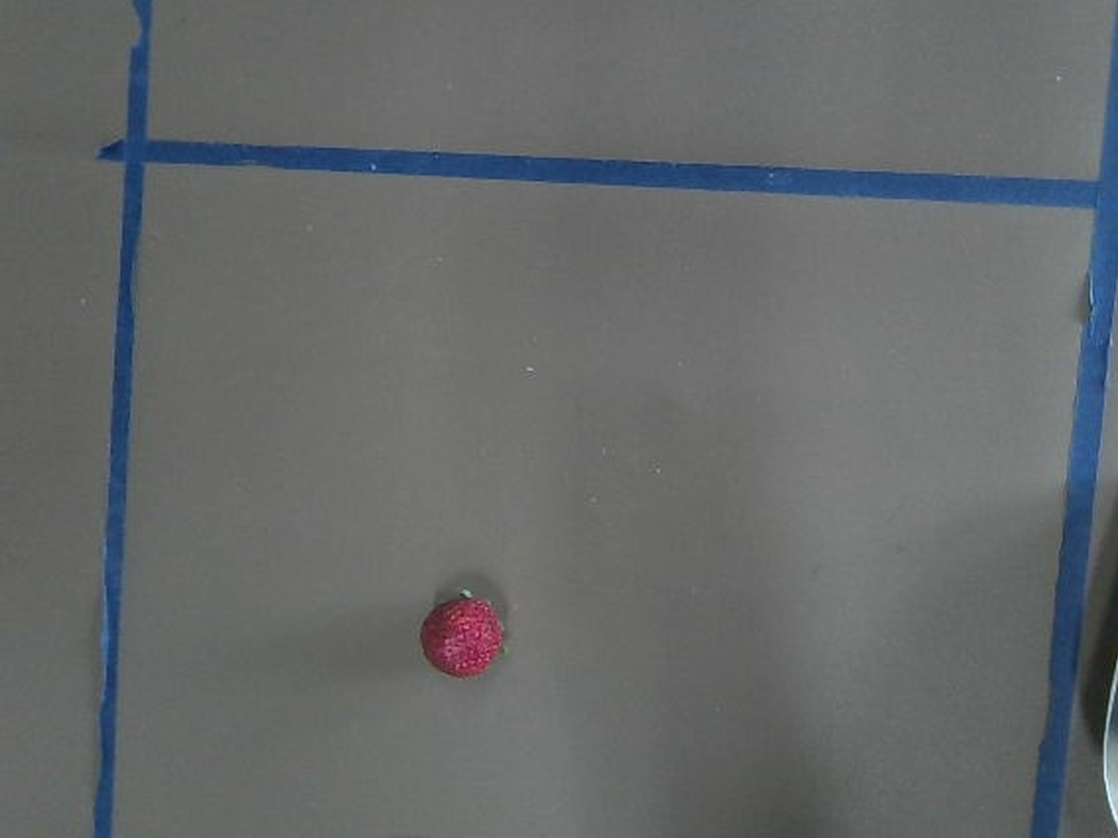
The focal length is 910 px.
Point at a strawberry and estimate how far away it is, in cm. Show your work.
Pixel: (462, 631)
Opposite edges: (426, 657), (498, 617)
Apparent span = sqrt((498 - 426)**2 + (657 - 617)**2) = 82 px
True span ~ 3.2 cm
Depth = focal length * true span / apparent span = 910 * 3.2 / 82 = 35.5 cm
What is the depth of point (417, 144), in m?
0.378
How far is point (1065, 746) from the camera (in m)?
0.343
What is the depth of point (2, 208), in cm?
41.3
